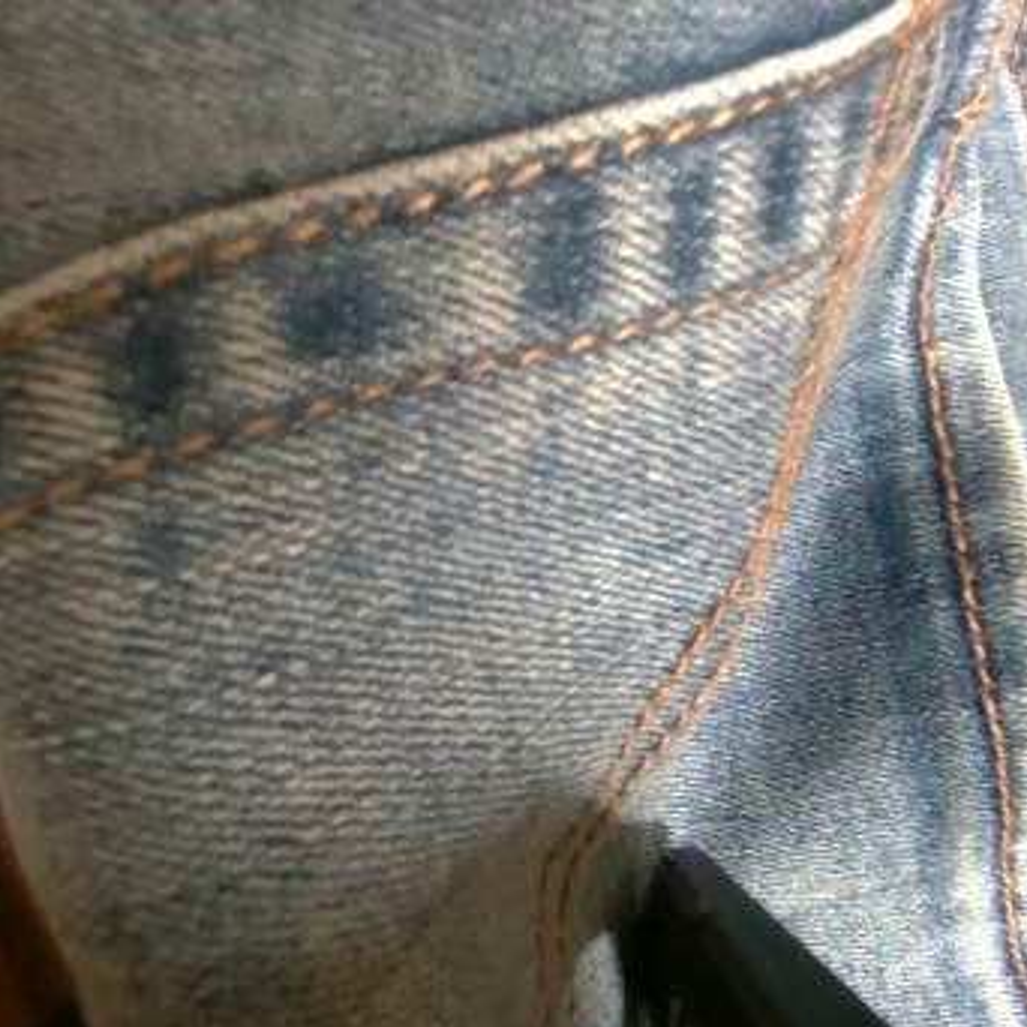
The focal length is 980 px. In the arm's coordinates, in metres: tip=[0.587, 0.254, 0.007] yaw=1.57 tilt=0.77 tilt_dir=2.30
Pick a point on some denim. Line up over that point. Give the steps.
Denim: pixel (608, 430)
Spot straight below the gripper: (471, 888)
Offset right in the image ~ 0.000 m
Offset up in the image ~ 0.043 m
Image right, in the arm's axes = (cos(yaw), sin(yaw)) = (cos(1.57), sin(1.57)) = (0.001, 1.000)
Image up, in the arm's axes = (-sin(yaw), cos(yaw)) = (-1.000, 0.001)
Move = offset right * image right + offset up * image up = 0.000 * (0.001, 1.000) + 0.043 * (-1.000, 0.001) = (-0.043, 0.000) m
Goal = tip + move = (0.587, 0.254) + (-0.043, 0.000) = (0.544, 0.254) m
Distance to move = sqrt((-0.043)**2 + 0.000**2) = 0.043 m
Lined up to begin with (within 0.02 m)? 0.043 >= 0.02, so no
